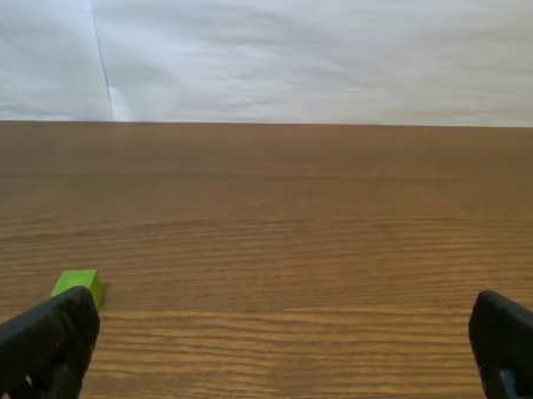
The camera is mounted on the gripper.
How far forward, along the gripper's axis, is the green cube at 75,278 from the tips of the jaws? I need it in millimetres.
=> 159
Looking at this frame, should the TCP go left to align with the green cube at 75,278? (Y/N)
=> Y
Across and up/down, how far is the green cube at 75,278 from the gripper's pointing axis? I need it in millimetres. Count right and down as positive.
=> [-169, 130]
